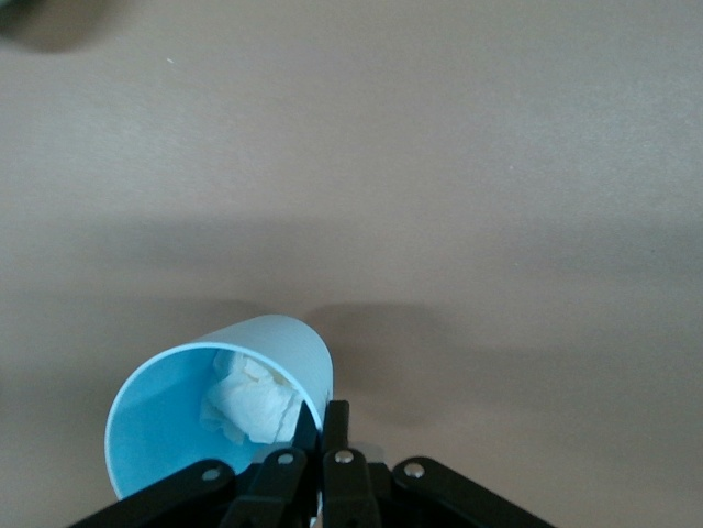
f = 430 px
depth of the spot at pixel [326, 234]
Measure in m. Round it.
0.25 meters

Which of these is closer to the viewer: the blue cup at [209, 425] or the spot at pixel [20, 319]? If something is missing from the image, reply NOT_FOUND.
The blue cup at [209, 425]

